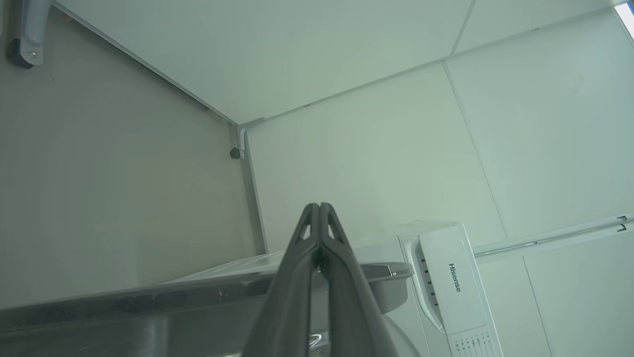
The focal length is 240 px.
The scene depth at point (60, 279) is 0.52 meters.
The range from the camera to point (48, 273) is 0.50 meters.
